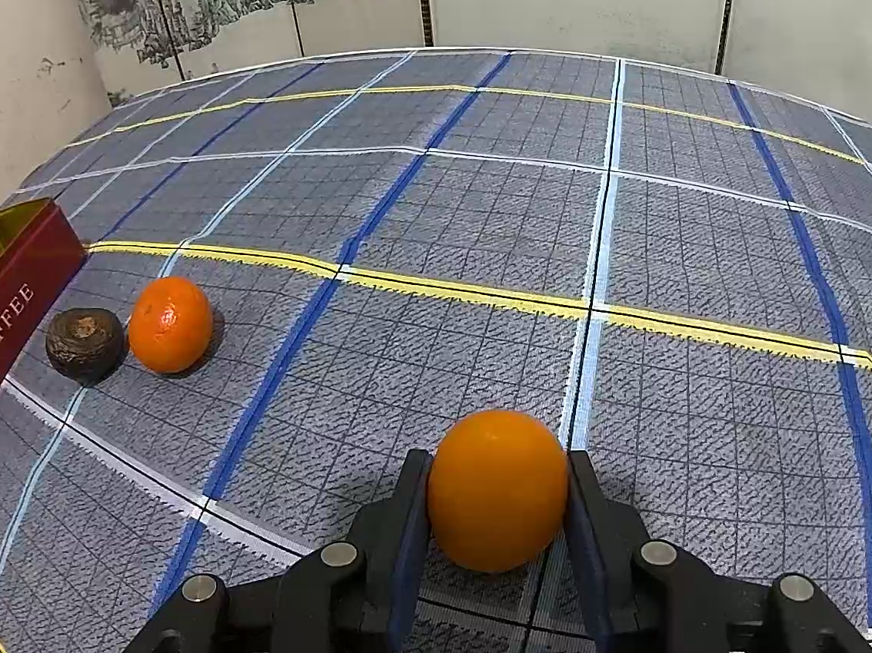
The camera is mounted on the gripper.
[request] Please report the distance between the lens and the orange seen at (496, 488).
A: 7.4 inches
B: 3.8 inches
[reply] B
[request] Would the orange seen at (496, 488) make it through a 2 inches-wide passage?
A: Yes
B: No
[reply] A
